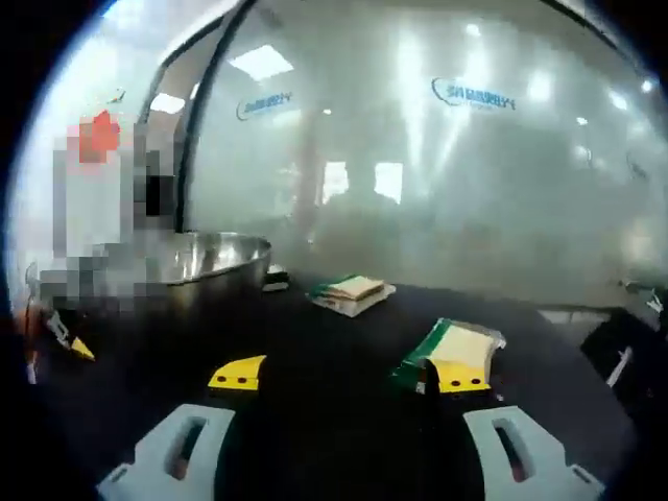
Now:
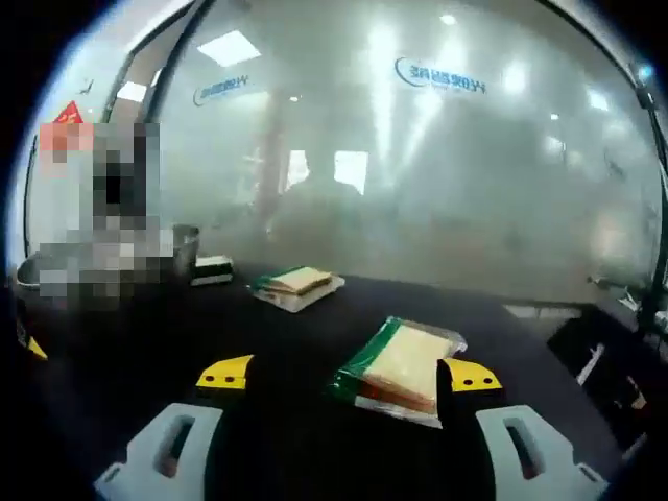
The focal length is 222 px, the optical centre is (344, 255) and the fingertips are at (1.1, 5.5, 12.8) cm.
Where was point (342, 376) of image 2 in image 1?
[405, 368]
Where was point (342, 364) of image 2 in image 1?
[399, 362]
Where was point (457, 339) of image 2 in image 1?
[498, 336]
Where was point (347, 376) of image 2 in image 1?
[409, 366]
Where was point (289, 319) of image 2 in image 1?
[347, 324]
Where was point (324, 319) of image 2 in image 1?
[376, 325]
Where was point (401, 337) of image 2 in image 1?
[451, 335]
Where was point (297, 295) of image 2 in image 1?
[356, 301]
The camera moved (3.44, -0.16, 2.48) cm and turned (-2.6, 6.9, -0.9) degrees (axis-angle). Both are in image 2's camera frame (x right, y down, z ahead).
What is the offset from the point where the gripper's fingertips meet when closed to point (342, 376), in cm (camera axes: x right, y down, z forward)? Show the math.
Same point in image 1: (405, 368)
Lens distortion: too large to triangulate
Depth by eye ≈ 16.6 cm
Right of the camera ≈ -0.2 cm
Down from the camera ≈ 10.1 cm
Offset = (right, down, depth) − fingertips = (-0.2, 10.1, 16.6) − (1.1, 5.5, 12.8) = (-1.3, 4.6, 3.8) cm
Between the fingers? no
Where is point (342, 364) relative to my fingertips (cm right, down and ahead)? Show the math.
Same point in image 1: (399, 362)
Lens distortion: too large to triangulate
Depth by eye ≈ 21.4 cm
Right of the camera ≈ -0.2 cm
Down from the camera ≈ 11.5 cm
Offset = (right, down, depth) − fingertips = (-0.2, 11.5, 21.4) − (1.1, 5.5, 12.8) = (-1.3, 6.0, 8.6) cm
Between the fingers? no
